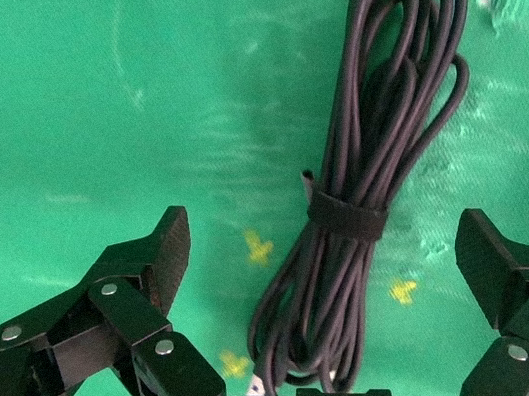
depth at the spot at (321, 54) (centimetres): 15.6
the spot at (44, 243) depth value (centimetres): 20.0
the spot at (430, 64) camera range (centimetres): 14.1
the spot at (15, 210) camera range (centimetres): 19.7
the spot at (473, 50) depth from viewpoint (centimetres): 14.7
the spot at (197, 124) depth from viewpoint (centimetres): 17.2
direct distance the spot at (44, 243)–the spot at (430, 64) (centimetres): 18.0
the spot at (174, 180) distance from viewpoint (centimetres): 18.1
